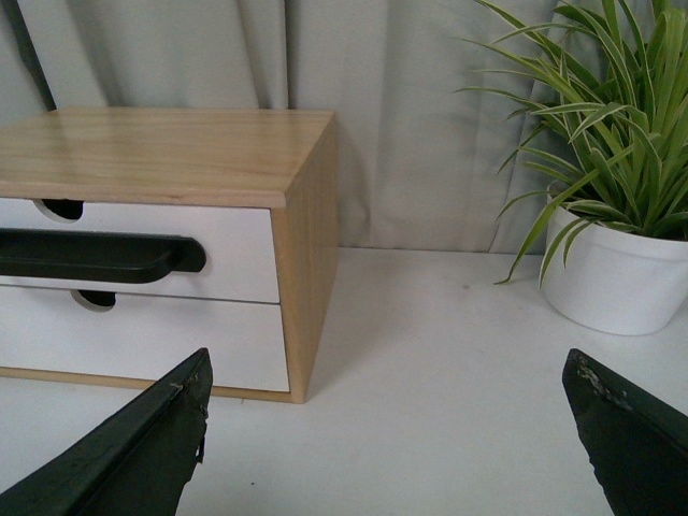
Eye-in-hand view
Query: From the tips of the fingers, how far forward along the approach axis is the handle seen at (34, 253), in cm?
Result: 19.1 cm.
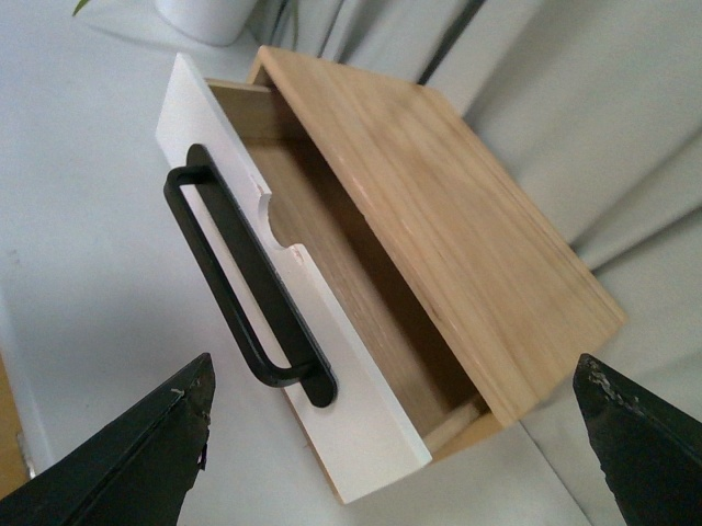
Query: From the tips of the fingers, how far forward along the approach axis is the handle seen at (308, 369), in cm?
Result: 11.3 cm.
